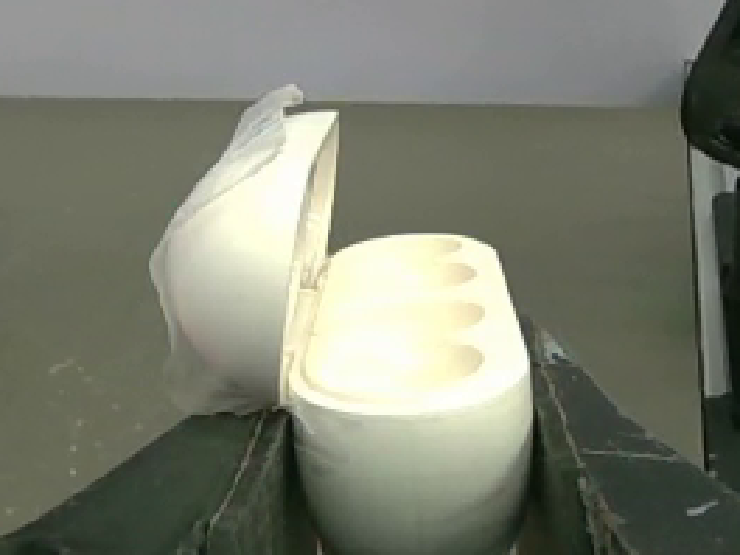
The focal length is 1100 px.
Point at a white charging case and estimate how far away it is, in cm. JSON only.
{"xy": [391, 346], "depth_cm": 10.8}
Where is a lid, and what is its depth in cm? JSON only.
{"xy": [242, 250], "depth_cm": 10.5}
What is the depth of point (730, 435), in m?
0.468
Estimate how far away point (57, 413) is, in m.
0.516
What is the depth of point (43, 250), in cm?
65.2
